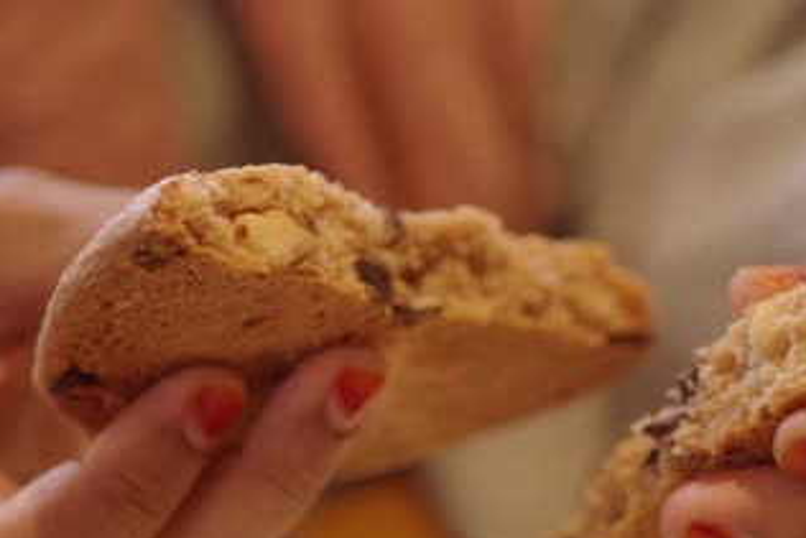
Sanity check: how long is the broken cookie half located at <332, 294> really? 78 mm
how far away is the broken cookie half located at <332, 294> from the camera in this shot 222 mm
